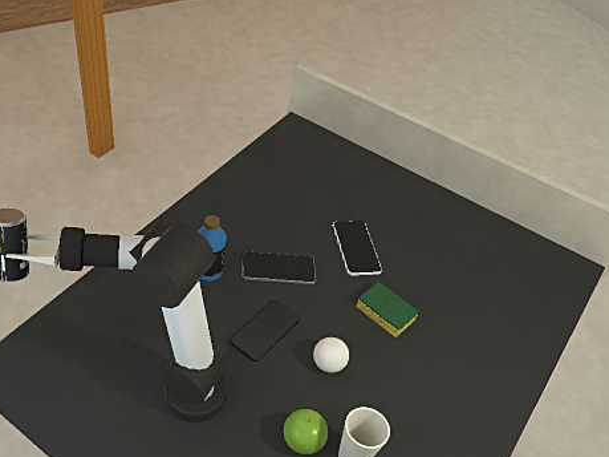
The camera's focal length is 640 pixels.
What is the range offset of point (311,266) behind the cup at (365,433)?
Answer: 0.30 m
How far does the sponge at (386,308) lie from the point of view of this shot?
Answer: 1.32 m
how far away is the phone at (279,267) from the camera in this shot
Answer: 1.38 m
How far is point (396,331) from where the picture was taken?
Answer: 1.29 m
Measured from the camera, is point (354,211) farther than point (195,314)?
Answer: Yes
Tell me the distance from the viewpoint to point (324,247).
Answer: 1.45 m
